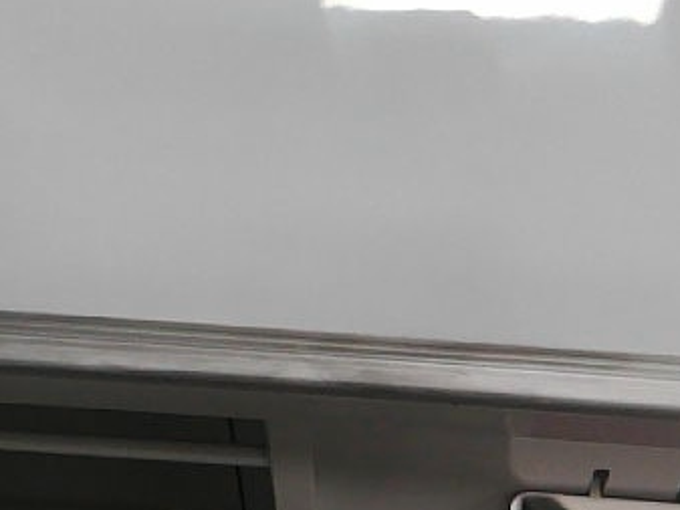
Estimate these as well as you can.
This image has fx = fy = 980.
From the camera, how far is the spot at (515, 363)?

around 33.2 cm

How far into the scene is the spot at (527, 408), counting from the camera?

around 33.3 cm

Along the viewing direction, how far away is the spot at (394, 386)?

around 33.6 cm

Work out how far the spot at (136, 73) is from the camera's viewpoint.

around 32.4 cm

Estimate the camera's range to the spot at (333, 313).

around 33.5 cm

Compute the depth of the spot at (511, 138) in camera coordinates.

around 31.5 cm

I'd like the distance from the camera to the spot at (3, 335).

around 34.5 cm

